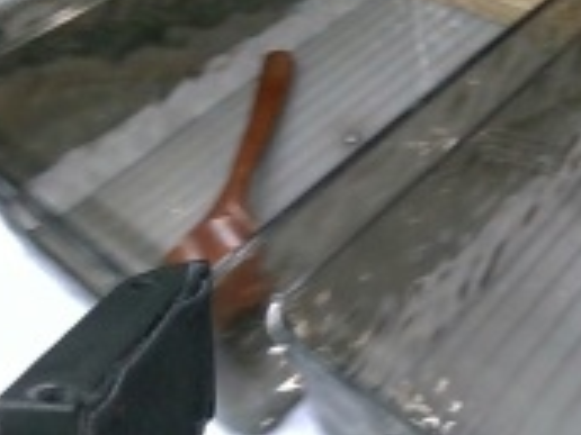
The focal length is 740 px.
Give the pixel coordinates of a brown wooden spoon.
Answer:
(238, 190)

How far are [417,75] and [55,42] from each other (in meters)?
0.159

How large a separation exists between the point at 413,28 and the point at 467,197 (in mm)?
173

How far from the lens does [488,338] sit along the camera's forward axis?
9.55 inches

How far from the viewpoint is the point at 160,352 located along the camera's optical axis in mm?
76

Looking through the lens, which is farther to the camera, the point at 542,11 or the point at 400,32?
the point at 400,32

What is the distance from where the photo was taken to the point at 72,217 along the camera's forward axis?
0.331m

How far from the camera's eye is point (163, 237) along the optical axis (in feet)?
1.018

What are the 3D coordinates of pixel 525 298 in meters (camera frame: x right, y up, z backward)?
(0.083, -0.029, -0.250)

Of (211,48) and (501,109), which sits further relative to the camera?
(211,48)

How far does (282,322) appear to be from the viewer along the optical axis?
0.169 meters

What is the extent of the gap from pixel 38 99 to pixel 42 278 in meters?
0.071

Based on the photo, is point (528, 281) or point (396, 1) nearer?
point (528, 281)

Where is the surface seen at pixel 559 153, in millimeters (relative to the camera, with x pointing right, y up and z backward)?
(102, 25, -270)

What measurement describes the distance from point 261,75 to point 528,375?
20.1 cm

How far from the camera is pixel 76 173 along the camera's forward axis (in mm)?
330

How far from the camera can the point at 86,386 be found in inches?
2.60

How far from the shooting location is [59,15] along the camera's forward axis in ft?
1.030
